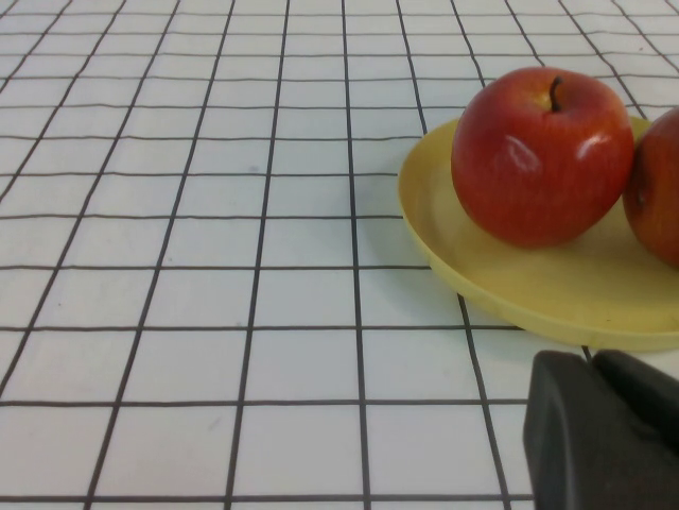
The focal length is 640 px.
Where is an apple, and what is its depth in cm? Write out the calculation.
Location: (543, 156)
Edges: (525, 248), (557, 69)
Size in pixels = √((557 - 525)² + (248 - 69)²) = 182 px
True size ≈ 8.2 cm
Distance from the camera = focal length × true size / size in pixels = 640 × 8.2 / 182 = 28.8 cm
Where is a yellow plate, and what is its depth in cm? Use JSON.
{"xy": [597, 292], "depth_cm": 29.3}
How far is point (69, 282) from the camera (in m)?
0.306
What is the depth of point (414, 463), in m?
0.232
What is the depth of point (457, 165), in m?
0.298
